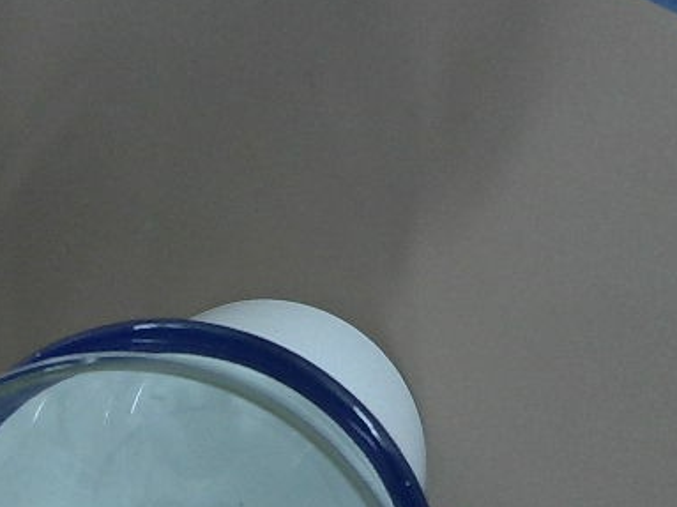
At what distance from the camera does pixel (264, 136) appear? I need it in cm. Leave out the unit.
26.0
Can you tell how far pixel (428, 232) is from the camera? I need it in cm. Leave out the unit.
25.5
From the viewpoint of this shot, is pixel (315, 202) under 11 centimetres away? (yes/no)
no
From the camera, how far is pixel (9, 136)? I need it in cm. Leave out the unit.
27.2
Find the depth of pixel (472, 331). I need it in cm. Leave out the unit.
25.6
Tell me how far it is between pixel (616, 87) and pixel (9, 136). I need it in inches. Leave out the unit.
7.7
